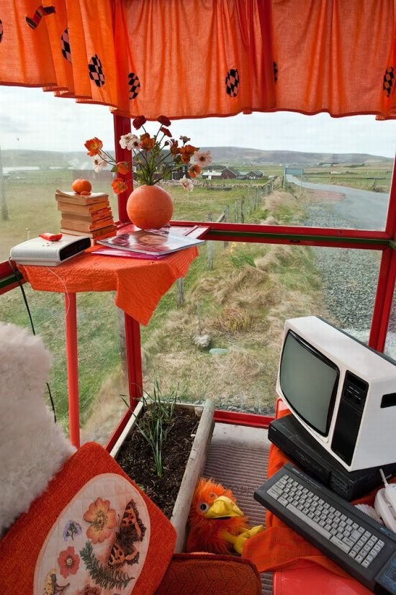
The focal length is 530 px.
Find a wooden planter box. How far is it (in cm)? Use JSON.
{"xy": [191, 465], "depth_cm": 187.3}
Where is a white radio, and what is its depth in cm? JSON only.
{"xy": [49, 250], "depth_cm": 138.1}
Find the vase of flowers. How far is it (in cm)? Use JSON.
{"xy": [151, 169], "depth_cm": 175.1}
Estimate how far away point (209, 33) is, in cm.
179.4
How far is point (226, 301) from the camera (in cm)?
231.8
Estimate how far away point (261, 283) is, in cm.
227.4
